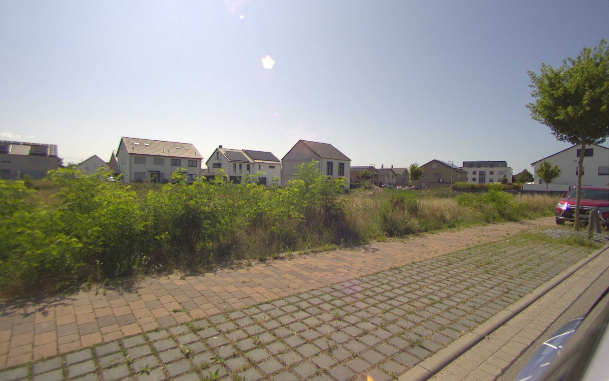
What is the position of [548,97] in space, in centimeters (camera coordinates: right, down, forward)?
(811, -279, 1028)

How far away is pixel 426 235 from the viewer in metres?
8.58

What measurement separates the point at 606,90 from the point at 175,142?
72.0 m

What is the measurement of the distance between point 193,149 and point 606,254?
70.7 meters

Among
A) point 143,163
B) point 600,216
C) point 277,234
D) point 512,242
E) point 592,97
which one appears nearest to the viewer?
point 277,234

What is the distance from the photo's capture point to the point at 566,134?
10.4 m

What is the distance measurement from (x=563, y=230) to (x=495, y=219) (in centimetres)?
276

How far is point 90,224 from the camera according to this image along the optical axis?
15.6 ft

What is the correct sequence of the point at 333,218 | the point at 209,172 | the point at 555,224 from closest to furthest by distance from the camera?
1. the point at 333,218
2. the point at 555,224
3. the point at 209,172

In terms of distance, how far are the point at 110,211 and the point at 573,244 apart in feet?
34.6

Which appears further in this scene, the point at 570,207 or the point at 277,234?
the point at 570,207

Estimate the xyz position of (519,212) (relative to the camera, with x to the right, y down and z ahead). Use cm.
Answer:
(1061, 120, 1527)

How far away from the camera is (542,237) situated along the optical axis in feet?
28.9

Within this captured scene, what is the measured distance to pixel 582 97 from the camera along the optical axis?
9.50m

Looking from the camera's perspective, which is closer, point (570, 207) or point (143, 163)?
point (570, 207)

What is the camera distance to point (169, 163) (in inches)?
2516

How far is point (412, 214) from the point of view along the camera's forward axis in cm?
1031

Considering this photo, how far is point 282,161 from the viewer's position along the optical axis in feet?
215

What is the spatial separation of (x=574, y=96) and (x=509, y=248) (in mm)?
5990

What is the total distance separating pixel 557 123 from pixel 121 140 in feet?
234

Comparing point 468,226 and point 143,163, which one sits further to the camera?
point 143,163

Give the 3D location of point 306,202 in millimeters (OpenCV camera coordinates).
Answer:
(168, 414, 8820)

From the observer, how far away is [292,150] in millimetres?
63030
